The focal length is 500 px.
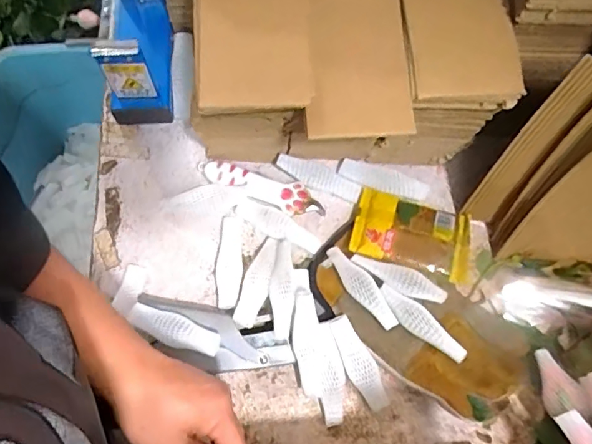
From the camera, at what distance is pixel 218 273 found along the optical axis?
493 mm

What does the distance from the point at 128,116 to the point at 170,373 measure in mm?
299

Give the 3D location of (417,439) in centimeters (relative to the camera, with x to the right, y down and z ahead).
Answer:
(10.9, 19.7, 45.8)

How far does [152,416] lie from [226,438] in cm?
5.3

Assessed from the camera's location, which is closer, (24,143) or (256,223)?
(256,223)

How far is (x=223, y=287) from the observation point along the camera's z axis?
49.2 centimetres

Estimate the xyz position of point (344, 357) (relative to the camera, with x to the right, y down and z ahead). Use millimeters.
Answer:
(43, 123, 454)

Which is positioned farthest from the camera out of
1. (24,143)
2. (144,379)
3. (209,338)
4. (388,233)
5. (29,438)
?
(24,143)

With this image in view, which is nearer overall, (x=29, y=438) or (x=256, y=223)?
(x=29, y=438)

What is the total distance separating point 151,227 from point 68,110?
1081 millimetres

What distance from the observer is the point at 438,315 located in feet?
1.581

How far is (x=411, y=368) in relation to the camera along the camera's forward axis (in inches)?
17.79

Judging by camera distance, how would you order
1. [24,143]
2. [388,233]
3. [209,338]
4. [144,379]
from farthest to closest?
[24,143], [388,233], [209,338], [144,379]

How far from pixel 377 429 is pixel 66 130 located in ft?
4.399

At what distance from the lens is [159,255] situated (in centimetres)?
48.9

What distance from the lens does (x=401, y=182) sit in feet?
1.691

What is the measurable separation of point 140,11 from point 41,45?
31.04 inches

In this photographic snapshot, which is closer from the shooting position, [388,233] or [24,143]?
[388,233]

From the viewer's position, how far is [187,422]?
332 mm

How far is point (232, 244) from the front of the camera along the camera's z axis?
503 millimetres

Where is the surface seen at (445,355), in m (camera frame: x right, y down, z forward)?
(0.133, 0.119, 0.454)

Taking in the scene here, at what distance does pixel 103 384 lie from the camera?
32.3 centimetres

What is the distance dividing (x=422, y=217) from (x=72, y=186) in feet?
3.755
